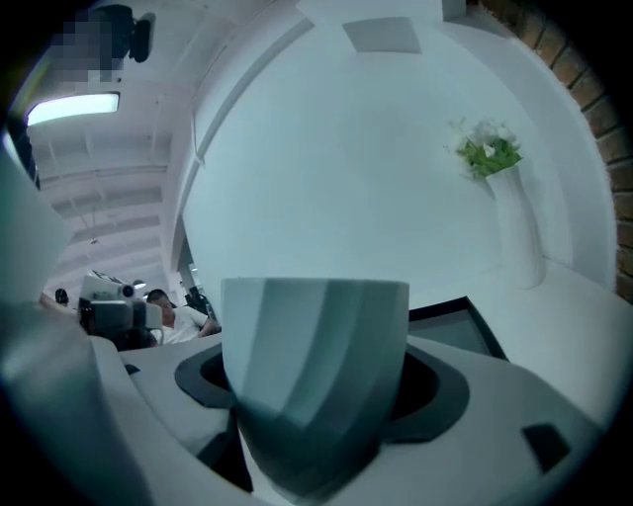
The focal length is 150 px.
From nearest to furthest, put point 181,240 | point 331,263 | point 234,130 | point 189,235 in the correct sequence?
point 331,263 < point 234,130 < point 189,235 < point 181,240

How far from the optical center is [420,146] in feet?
0.975

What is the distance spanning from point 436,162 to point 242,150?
2.805 ft

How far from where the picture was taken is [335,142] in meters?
0.414

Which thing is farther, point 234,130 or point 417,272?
point 234,130

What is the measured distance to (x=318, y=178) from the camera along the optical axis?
472mm

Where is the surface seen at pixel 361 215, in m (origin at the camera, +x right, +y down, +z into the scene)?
(0.132, -0.116, 0.428)

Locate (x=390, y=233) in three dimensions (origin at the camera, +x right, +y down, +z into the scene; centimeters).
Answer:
(20.6, -6.0, 39.6)

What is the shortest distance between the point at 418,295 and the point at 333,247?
30.6 cm

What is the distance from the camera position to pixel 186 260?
316.1 cm

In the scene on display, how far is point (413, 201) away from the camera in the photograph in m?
0.344

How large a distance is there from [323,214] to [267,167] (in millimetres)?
358

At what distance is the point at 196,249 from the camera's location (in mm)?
1336

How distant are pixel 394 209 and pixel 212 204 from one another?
115.0 centimetres

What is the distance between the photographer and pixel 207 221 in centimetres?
102.7

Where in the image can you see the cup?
(315, 367)

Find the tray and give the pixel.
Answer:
[457, 322]

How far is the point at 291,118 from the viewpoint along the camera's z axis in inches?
18.51

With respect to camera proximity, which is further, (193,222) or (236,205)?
(193,222)
